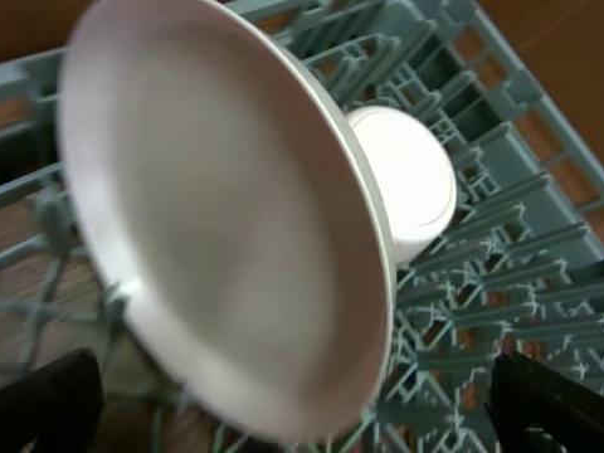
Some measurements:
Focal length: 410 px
1. In the actual world, point (136,35) is how far from point (134,81)? Roughly is fine.
Approximately 22 millimeters.
2. Give a pixel on the white bowl, and its distance along the optical axis in millimeters.
(412,170), 267 millimeters
3. Where in the image do you see a large pale plate, and how far from the camera (in millimeters)?
(212,214), 181 millimeters
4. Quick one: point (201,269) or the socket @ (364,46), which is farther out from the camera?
Not in view.
